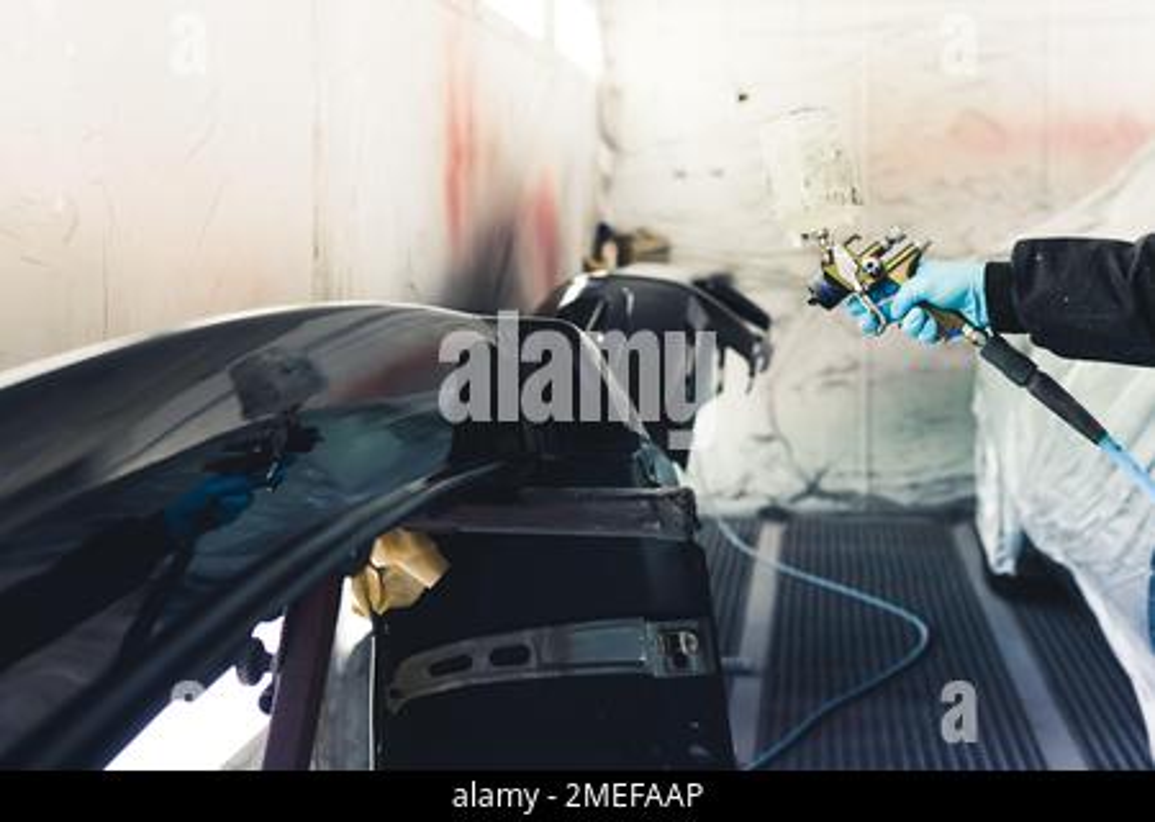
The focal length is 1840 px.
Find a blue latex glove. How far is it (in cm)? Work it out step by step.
Position in the image: (930, 294)
Edges: (853, 317), (984, 286)
Size in pixels = √((984 − 853)² + (317 − 286)²) = 135 px
True size ≈ 13.6 cm
Depth = focal length × true size ÷ size in pixels = 1840 × 13.6 ÷ 135 = 185.4 cm
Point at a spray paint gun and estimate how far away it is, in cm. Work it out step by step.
Position in the image: (897, 271)
Edges: (807, 235), (1110, 437)
Size in pixels = √((1110 − 807)² + (437 − 235)²) = 364 px
True size ≈ 36.8 cm
Depth = focal length × true size ÷ size in pixels = 1840 × 36.8 ÷ 364 = 186.0 cm
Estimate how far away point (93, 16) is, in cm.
170.1
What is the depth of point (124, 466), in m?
1.38
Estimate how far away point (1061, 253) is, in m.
1.83
